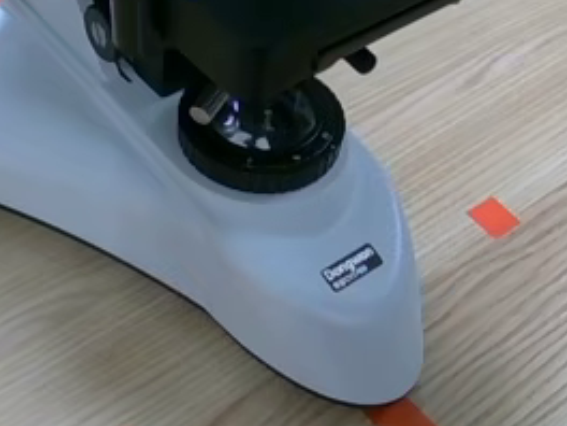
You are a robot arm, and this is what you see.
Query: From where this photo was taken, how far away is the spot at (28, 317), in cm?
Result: Roughly 35.5 centimeters.
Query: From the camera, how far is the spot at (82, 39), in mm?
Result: Approximately 323 millimeters.
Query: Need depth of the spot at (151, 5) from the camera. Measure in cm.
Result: Somewhere near 21.8 centimeters.
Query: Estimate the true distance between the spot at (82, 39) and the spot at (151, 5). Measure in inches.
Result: ~4.5 inches
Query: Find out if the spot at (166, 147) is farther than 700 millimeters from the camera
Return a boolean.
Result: false
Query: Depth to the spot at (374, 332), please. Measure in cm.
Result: Maybe 32.1 centimeters.
